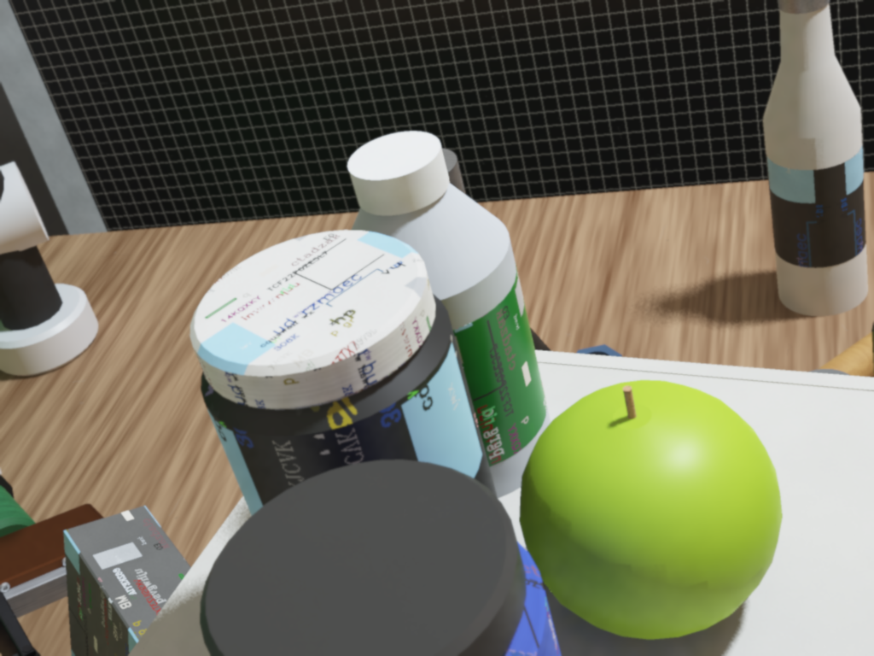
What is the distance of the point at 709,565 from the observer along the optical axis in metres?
0.351

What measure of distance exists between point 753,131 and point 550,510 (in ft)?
3.225

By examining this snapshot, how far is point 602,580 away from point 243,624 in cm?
11.7

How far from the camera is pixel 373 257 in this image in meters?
0.369

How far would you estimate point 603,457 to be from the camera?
0.358 meters

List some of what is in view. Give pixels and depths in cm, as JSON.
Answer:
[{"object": "bottle", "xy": [815, 169], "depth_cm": 82.3}]

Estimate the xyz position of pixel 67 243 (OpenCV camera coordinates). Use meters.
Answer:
(-0.349, -0.080, 1.231)

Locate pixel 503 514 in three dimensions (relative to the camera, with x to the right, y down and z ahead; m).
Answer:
(0.015, 0.041, 0.288)

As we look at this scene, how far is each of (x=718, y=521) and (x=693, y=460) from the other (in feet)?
0.057

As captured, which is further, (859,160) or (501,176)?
(501,176)

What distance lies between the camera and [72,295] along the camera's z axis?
1072 millimetres

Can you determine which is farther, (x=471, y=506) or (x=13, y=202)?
(x=13, y=202)

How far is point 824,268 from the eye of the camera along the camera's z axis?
0.865 metres

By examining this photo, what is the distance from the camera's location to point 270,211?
146.5 cm

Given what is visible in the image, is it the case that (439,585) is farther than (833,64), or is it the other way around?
(833,64)

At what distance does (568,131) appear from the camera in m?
1.320

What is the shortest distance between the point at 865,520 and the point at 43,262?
30.87 inches

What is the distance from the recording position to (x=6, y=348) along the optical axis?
1035 mm
